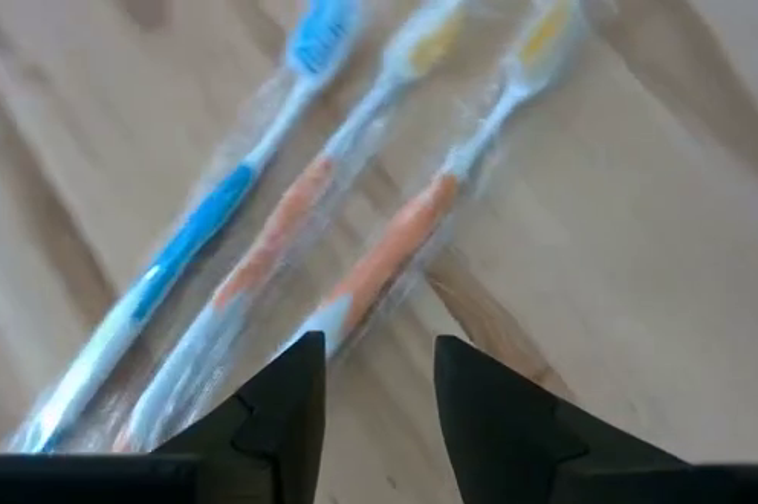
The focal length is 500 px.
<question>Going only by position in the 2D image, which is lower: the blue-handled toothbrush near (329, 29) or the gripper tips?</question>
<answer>In the 2D image, the gripper tips appear lower than the blue-handled toothbrush near (329, 29).</answer>
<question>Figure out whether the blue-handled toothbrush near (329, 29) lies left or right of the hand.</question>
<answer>The blue-handled toothbrush near (329, 29)? left.</answer>
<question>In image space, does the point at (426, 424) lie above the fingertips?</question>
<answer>No.</answer>
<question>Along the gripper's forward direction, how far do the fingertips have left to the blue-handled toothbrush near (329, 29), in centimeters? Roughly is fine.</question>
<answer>Approx. 9 cm.</answer>
